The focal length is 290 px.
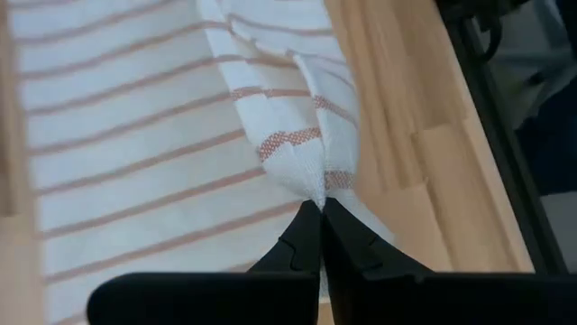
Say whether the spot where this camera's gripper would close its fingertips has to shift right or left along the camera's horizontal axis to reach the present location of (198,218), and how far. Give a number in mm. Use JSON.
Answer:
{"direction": "left", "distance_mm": 81}

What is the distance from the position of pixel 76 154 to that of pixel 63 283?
0.329 feet

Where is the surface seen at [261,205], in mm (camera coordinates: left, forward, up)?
(23, 221, -30)

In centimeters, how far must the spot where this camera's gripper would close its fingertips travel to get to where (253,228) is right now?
11.9

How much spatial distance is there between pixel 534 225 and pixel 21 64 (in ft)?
1.407

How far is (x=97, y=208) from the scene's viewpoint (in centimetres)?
22.9

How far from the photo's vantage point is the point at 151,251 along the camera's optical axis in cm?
22.2

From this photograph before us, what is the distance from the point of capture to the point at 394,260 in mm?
62

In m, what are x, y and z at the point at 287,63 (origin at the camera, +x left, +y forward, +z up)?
(0.003, 0.209, 0.073)

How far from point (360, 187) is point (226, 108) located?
0.121 metres

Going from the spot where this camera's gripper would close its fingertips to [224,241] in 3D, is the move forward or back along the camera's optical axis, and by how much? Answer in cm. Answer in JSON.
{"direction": "forward", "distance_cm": 11.0}

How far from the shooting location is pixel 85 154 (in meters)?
0.235

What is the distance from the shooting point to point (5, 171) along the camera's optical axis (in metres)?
0.237

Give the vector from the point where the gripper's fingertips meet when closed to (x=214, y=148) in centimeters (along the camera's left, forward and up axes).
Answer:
(7.0, 12.0, 3.3)

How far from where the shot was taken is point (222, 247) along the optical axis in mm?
219

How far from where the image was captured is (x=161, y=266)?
0.722 feet

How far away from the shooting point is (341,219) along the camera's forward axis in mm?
86

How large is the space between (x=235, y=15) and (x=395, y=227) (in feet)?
0.671

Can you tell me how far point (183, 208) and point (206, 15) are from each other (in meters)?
0.157

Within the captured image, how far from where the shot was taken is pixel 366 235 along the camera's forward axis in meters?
0.075

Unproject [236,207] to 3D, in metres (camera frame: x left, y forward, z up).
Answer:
(0.041, 0.222, -0.031)

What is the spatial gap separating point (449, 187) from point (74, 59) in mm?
321
